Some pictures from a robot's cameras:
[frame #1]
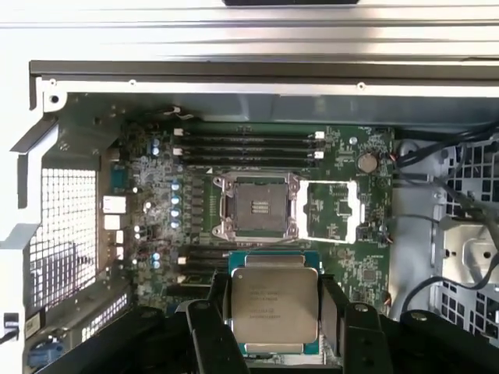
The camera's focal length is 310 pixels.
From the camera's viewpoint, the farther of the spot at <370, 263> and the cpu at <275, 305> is the spot at <370, 263>.
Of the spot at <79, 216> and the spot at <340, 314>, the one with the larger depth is the spot at <79, 216>.
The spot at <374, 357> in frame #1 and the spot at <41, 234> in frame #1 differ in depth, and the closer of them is the spot at <374, 357> in frame #1.
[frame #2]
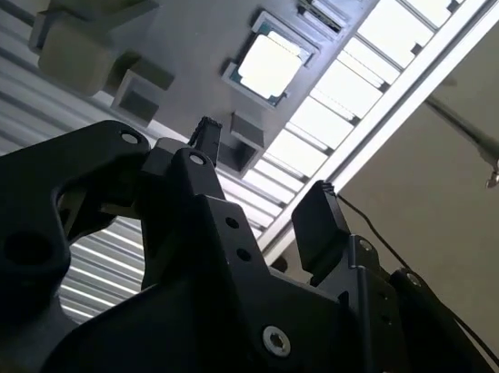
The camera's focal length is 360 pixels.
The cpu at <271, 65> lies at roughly 0.291 meters from the camera.
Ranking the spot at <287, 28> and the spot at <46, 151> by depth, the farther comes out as the spot at <287, 28>.
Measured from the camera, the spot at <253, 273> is 0.076 meters away.
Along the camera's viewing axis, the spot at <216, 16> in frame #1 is 0.177 meters out.
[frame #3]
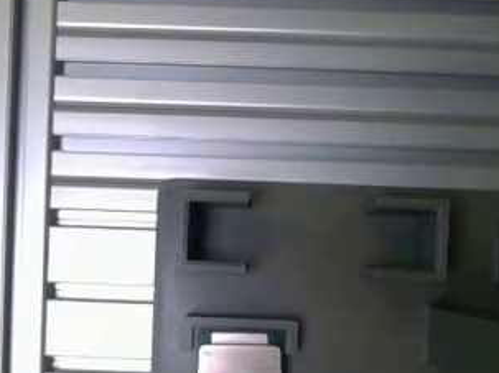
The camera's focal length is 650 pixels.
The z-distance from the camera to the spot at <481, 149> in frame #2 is 0.497 meters.
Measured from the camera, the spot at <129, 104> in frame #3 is 0.354 meters away.
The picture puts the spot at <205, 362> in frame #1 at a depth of 0.079 meters.
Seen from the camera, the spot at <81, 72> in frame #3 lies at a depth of 0.355 meters.
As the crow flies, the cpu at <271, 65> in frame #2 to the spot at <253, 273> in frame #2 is 0.245 meters.
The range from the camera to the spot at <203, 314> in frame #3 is 0.331 meters.
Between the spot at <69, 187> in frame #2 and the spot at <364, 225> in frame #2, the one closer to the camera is the spot at <69, 187> in frame #2.
